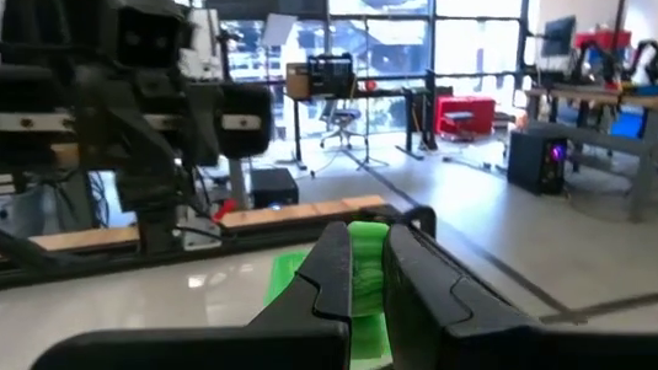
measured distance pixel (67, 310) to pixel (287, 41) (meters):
4.08
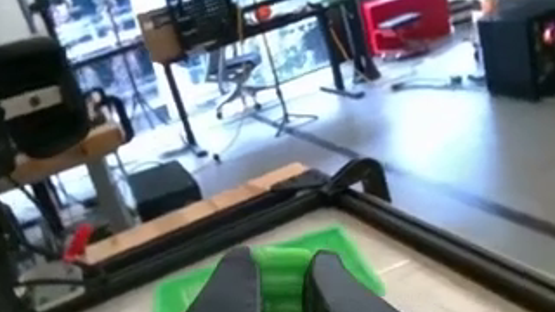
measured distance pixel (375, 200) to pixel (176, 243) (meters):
0.22
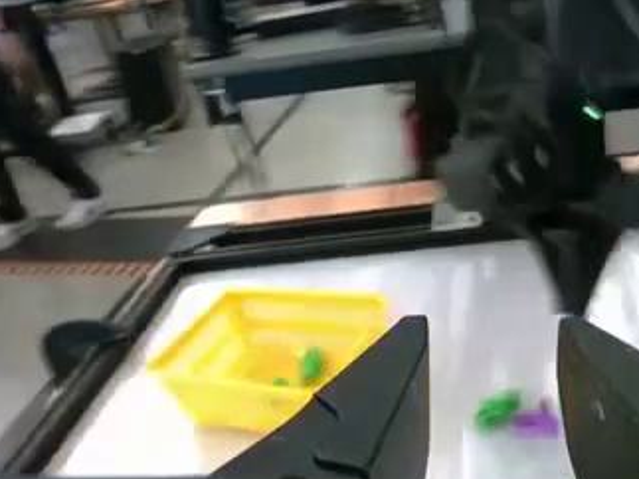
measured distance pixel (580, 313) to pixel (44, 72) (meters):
4.67
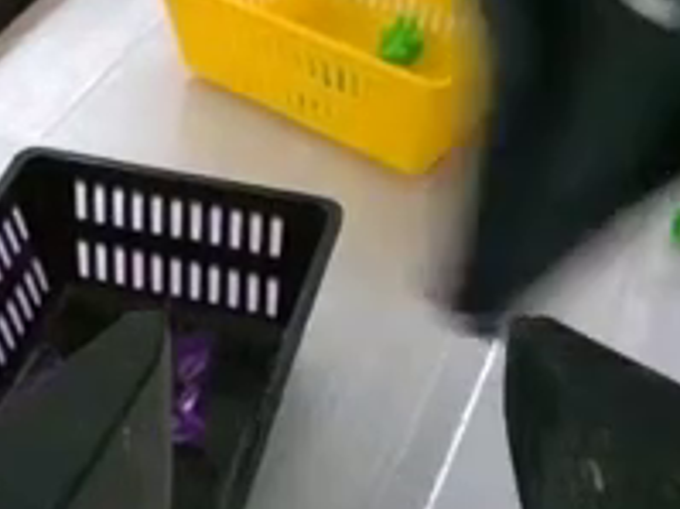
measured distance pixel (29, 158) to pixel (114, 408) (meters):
0.30
